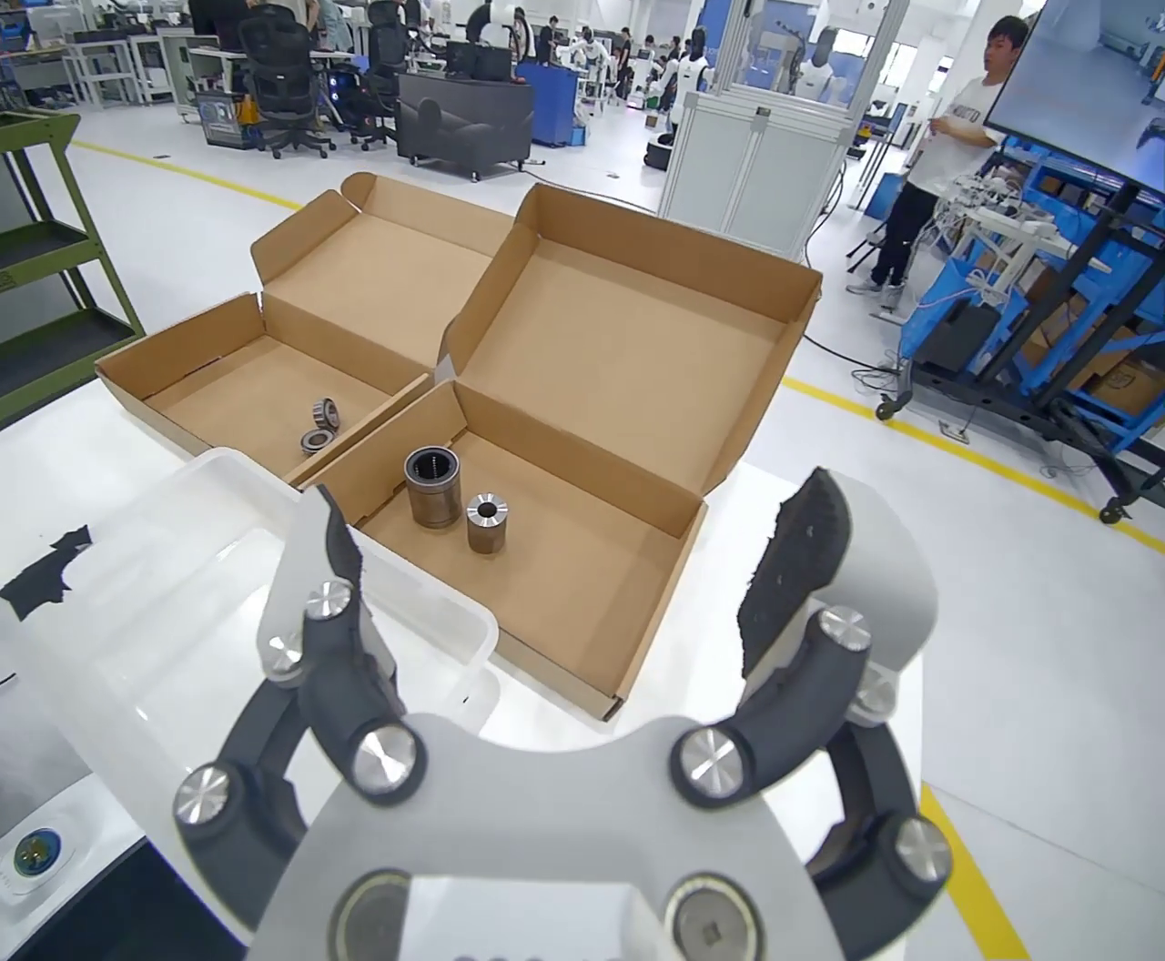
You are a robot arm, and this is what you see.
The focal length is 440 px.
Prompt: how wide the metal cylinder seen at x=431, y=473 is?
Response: roughly 1.8 inches

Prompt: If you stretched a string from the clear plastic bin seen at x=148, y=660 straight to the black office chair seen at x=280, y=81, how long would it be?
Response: roughly 151.7 inches

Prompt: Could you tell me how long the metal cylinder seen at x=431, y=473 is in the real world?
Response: roughly 3.2 inches

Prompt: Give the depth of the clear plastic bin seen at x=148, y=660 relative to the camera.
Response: roughly 12.9 inches

